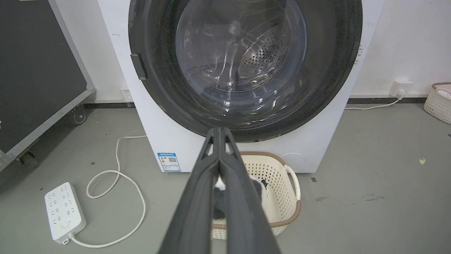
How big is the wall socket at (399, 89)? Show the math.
Real size ≈ 10.9 cm
Opposite edges: (396, 96), (405, 79)
Size in the image = √((405 − 396)² + (96 − 79)²) = 19 px
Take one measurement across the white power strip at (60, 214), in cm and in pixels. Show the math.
Real size ≈ 11.1 cm
Opposite edges: (48, 219), (80, 208)
Size in the image = √((80 − 48)² + (219 − 208)²) = 34 px
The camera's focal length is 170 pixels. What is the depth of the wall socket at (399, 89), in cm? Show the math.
Distance = focal length × real size ÷ size in the image = 170 × 10.9 ÷ 19 = 97.5 cm
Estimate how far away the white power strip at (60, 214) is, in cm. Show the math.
Distance = focal length × real size ÷ size in the image = 170 × 11.1 ÷ 34 = 55.5 cm
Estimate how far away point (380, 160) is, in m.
0.715
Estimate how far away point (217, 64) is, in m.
0.454
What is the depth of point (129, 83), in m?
0.456
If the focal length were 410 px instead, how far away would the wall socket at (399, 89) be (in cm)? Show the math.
Distance = focal length × real size ÷ size in the image = 410 × 10.9 ÷ 19 = 235.2 cm
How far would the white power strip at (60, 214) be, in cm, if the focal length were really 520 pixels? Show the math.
Distance = focal length × real size ÷ size in the image = 520 × 11.1 ÷ 34 = 169.8 cm
